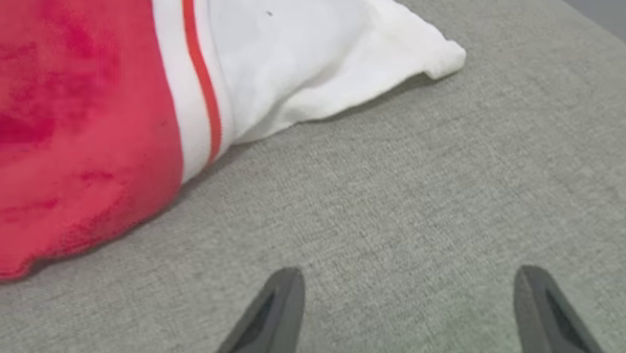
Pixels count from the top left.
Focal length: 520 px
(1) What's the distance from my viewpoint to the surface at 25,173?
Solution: 16.0cm
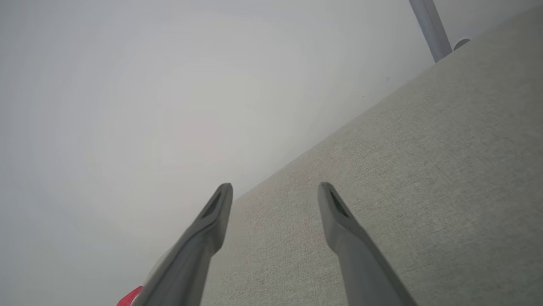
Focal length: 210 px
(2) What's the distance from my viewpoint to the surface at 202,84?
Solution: 48.4cm
